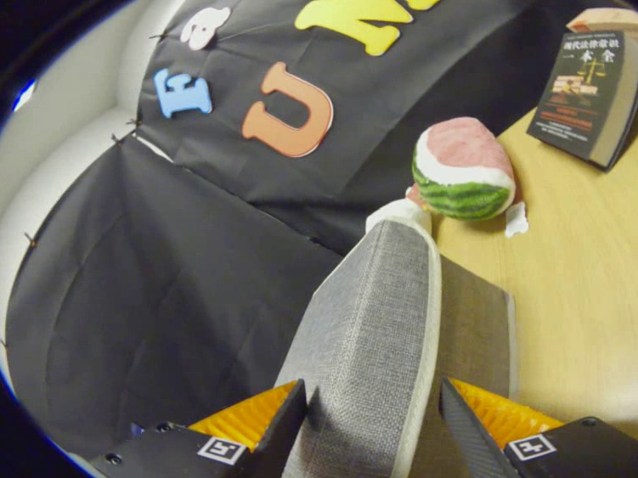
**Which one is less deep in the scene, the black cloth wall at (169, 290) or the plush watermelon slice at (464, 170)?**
The plush watermelon slice.

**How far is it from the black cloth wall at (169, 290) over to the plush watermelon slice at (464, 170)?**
106.8cm.

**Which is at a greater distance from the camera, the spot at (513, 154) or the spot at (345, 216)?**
The spot at (345, 216).

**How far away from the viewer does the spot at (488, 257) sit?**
32.7cm.

